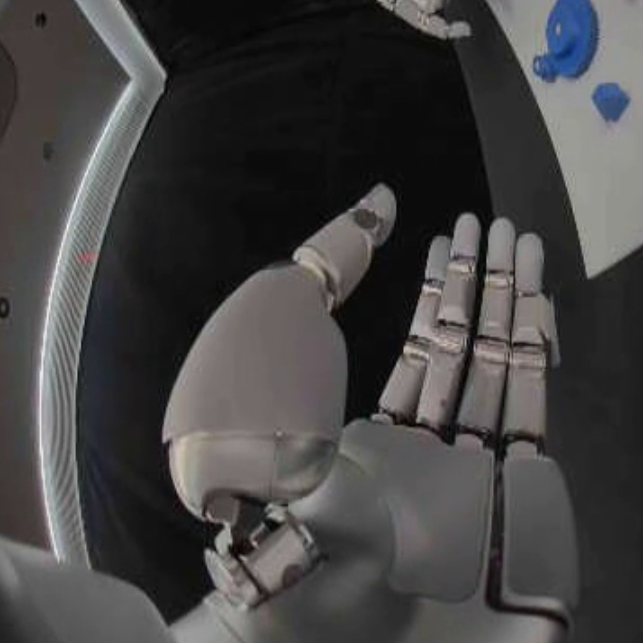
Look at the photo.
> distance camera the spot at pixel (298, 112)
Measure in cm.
Somewhere near 85.9 centimetres.
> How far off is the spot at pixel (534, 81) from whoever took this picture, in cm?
Its depth is about 15.1 centimetres.
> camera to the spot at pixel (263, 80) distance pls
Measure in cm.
Its depth is about 96.9 centimetres.
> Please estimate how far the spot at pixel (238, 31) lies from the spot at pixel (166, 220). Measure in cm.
My estimate is 104.9 centimetres.
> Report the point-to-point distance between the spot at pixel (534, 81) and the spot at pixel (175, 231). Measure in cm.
~114.9 centimetres
